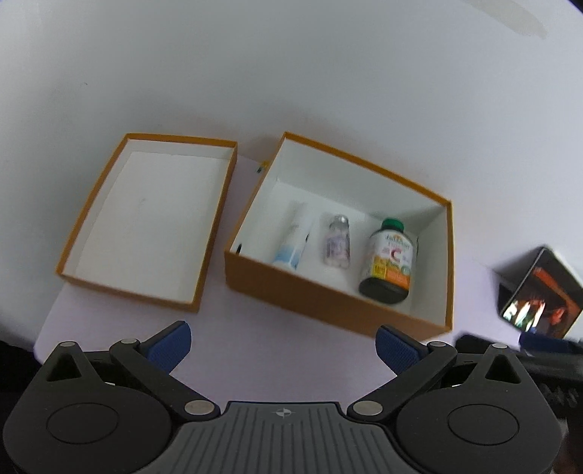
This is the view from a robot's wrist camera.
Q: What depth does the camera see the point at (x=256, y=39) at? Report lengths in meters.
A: 0.355 m
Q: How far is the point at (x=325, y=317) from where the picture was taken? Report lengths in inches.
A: 15.3 in
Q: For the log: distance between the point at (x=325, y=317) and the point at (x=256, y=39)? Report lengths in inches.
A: 17.0 in
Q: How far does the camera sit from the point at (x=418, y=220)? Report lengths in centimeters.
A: 50.0 cm
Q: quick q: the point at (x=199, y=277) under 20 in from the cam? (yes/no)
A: Yes
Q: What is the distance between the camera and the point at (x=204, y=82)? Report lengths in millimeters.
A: 428 mm
